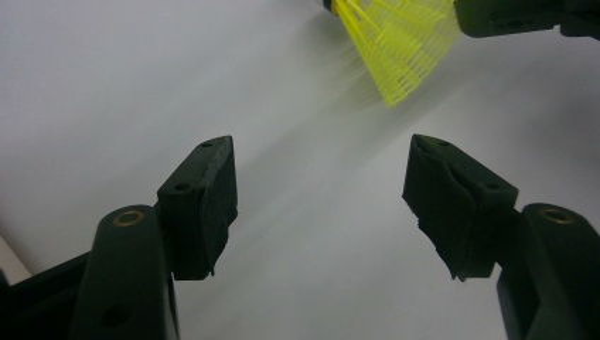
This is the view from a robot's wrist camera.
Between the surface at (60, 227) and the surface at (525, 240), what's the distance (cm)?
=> 20.4 cm
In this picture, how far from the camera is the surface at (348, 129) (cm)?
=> Maybe 18.7 cm.
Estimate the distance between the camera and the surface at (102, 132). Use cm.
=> I'd estimate 17.1 cm.
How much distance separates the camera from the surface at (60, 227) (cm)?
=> It's roughly 16.4 cm from the lens.
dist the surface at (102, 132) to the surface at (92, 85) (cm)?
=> I get 2.8 cm.
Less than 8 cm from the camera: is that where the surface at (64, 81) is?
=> No.
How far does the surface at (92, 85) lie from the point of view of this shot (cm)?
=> Maybe 17.3 cm.
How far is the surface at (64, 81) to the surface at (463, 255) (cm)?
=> Estimated: 21.1 cm.
